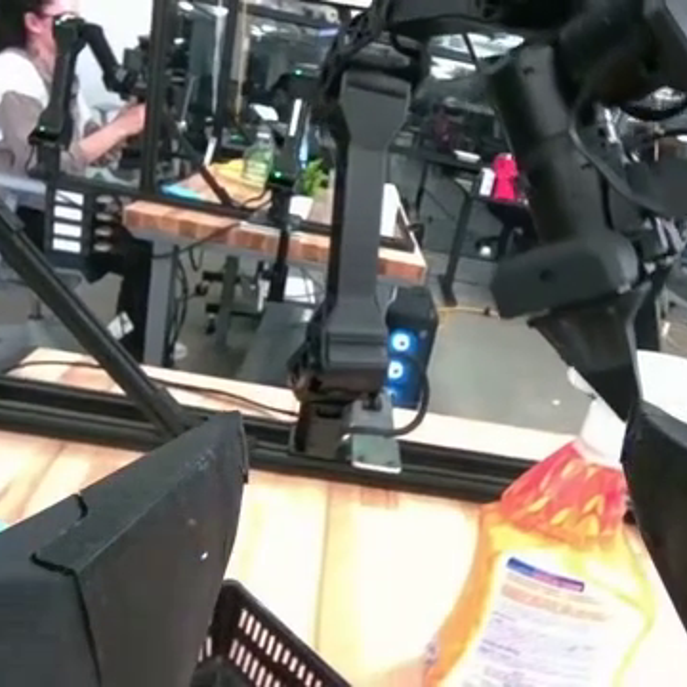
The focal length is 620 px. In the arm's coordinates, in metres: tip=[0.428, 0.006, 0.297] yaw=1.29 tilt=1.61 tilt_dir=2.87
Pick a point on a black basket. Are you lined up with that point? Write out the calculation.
Black basket: at (252, 655)
Going straight down, the gripper lands: below the image
Gap right in the image ≈ -0.053 m
Gap up in the image ≈ 0.212 m
Image right, in the arm's axes = (cos(yaw), sin(yaw)) = (cos(1.29), sin(1.29)) = (0.277, 0.961)
Image up, in the arm's axes = (-sin(yaw), cos(yaw)) = (-0.961, 0.277)
Move = gap right × image right + gap up × image up = -0.053 × (0.277, 0.961) + 0.212 × (-0.961, 0.277) = (-0.218, 0.008) m
Goal = tip + move = (0.428, 0.006) + (-0.218, 0.008) = (0.210, 0.014) m
Length of the move = √((-0.218)² + 0.008²) = 0.218 m
Lined up (within 0.02 m)? 0.218 ≥ 0.02, so no
